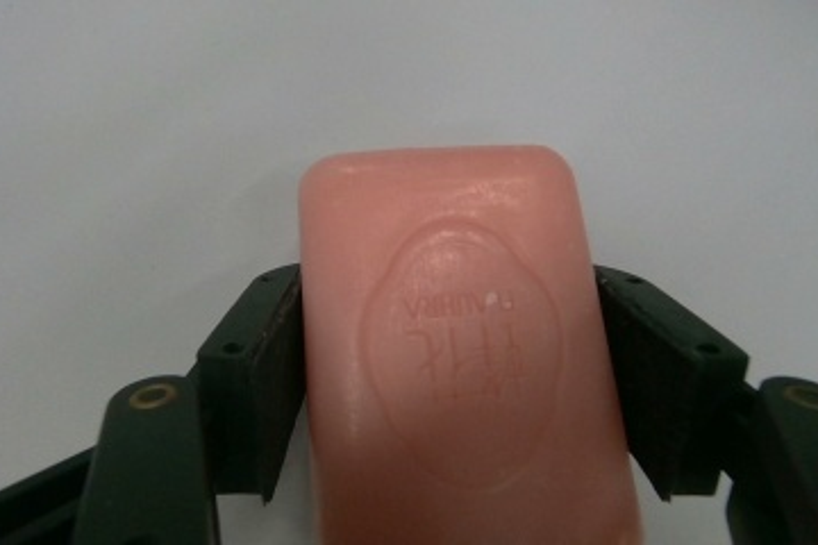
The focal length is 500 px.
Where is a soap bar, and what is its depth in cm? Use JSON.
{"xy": [469, 428], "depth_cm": 7.5}
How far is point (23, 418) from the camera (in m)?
0.101
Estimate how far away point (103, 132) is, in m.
0.118
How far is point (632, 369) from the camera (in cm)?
7.9
